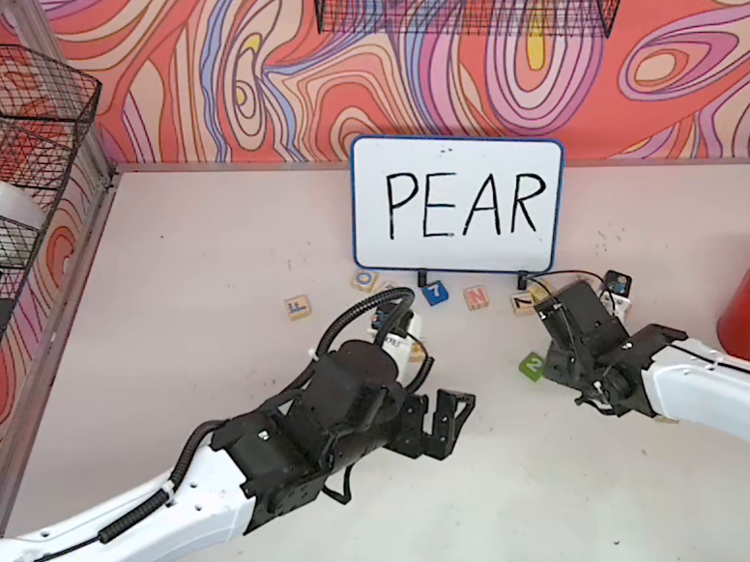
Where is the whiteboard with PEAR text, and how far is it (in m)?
(442, 205), 1.026 m
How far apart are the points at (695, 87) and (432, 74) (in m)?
0.43
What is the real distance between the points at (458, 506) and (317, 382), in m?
0.36
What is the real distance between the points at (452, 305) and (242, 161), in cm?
47.6
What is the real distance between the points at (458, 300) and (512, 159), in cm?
22.5
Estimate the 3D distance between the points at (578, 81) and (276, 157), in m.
0.53
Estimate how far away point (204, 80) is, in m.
1.13
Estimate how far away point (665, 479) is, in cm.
88.1
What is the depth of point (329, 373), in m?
0.59
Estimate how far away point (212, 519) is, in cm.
51.6
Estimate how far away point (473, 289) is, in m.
1.05
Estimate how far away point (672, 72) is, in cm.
113.9
